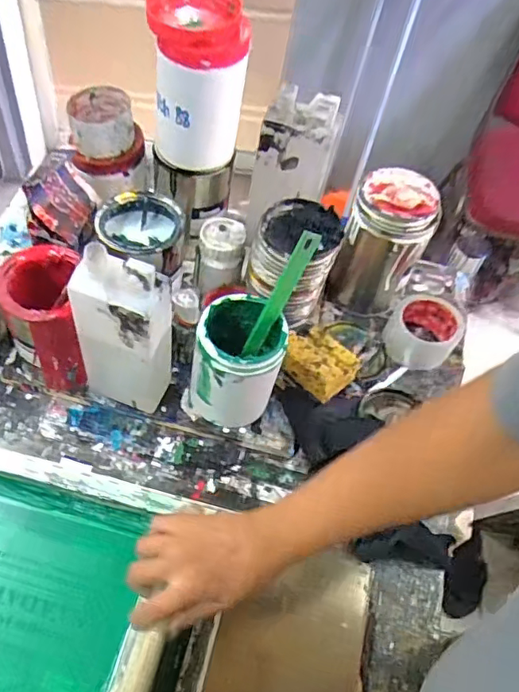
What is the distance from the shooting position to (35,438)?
65.5 centimetres

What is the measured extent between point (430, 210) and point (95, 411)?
19.56 inches

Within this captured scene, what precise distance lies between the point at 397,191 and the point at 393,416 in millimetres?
291

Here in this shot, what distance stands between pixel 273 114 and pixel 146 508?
1.677 ft

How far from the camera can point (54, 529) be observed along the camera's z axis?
57.7cm

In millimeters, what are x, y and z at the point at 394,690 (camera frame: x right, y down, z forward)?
(145, 368, 539)

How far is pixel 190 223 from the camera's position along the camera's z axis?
2.687 ft

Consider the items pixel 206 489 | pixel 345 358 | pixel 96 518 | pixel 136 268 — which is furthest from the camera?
pixel 345 358

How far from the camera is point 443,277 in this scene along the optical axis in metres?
0.942

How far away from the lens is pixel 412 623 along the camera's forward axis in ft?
1.937

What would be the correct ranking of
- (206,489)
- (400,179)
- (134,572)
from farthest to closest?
(400,179), (206,489), (134,572)

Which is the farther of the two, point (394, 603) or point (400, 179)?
point (400, 179)

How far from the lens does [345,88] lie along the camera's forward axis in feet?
7.860

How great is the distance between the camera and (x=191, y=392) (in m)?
0.694

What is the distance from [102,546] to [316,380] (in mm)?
334

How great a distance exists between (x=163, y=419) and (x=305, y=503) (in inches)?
11.70

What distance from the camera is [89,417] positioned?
68.1 centimetres

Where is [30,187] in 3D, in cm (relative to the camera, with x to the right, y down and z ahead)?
(-27.2, -18.1, 65.1)

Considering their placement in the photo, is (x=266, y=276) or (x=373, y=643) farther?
(x=266, y=276)

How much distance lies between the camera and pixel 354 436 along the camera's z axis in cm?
69.7

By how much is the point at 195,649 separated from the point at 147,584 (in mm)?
117

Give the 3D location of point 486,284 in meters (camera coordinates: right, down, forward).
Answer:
(0.799, -0.185, 2.199)

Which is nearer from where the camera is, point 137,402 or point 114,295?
point 114,295
